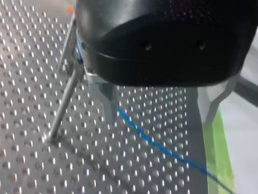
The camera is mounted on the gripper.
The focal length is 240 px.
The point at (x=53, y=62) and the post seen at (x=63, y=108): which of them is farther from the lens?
point at (x=53, y=62)

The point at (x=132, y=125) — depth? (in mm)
358

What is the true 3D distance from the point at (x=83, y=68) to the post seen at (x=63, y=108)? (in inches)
2.4

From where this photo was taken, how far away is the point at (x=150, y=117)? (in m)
0.384

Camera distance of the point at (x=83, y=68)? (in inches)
8.5

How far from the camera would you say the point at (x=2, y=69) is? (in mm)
324

